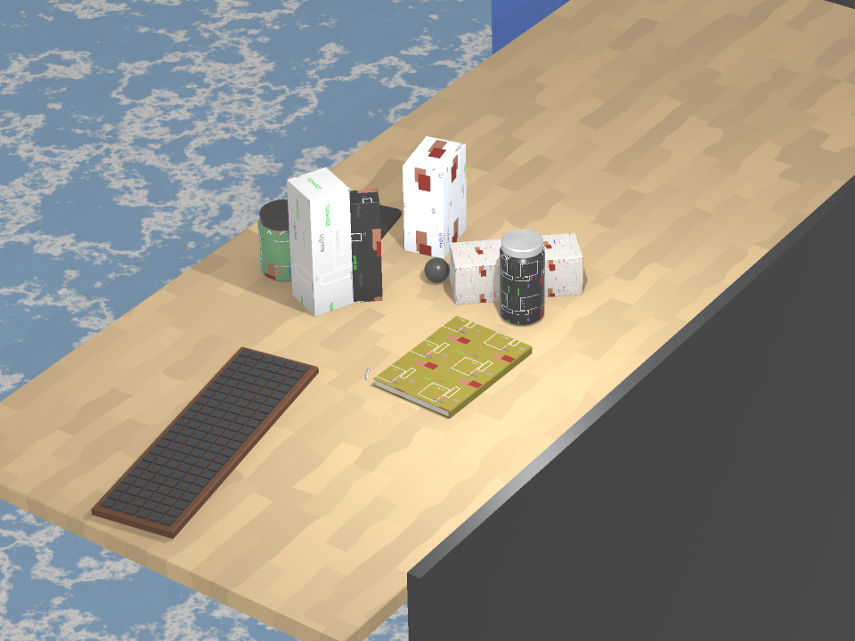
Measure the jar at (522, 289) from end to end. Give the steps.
Actual span ≈ 14.8 cm
Endpoints: (522, 229), (522, 325)
Apparent span = 325 - 229 = 96 px
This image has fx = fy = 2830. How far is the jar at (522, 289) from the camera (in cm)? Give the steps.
Distance from the camera = focal length * actual span / apparent span = 2830 * 14.8 / 96 = 436.3 cm
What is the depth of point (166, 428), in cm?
407.3
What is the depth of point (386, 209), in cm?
456.9
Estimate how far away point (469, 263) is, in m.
4.321
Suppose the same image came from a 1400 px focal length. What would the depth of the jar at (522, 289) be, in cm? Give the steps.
Distance from the camera = focal length * actual span / apparent span = 1400 * 14.8 / 96 = 215.8 cm
